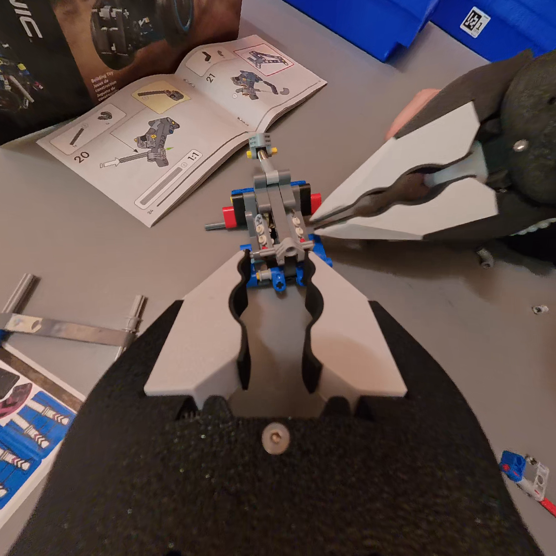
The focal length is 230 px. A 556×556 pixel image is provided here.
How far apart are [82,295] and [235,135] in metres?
0.17

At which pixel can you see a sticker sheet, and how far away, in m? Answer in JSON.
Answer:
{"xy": [24, 436], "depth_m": 0.111}

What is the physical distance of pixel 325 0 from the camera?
0.990 ft

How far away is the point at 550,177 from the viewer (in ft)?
0.40

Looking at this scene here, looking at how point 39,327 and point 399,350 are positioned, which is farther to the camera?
point 39,327

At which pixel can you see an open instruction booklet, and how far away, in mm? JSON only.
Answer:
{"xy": [180, 120], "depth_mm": 191}

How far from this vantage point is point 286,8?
1.043 feet

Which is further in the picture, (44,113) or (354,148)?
(354,148)

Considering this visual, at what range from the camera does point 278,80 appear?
0.807ft

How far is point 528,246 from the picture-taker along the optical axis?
0.748 ft

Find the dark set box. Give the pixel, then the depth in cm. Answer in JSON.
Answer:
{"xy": [60, 45], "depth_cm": 14.4}

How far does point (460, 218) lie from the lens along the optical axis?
0.14 m

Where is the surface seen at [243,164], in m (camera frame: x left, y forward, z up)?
(0.030, 0.202, 0.098)

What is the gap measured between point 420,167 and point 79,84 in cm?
23.7

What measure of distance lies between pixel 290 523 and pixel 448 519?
2.7 cm

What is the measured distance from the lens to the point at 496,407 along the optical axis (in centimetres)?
17.0

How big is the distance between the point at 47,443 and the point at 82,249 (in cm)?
10.4

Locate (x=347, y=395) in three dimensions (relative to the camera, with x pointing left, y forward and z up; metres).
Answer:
(-0.019, 0.064, -0.032)

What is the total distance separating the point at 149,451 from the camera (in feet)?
0.16

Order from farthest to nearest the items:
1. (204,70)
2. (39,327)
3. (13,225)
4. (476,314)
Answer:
(204,70), (476,314), (13,225), (39,327)

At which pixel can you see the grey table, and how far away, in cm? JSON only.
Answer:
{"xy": [90, 255], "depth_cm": 14.7}
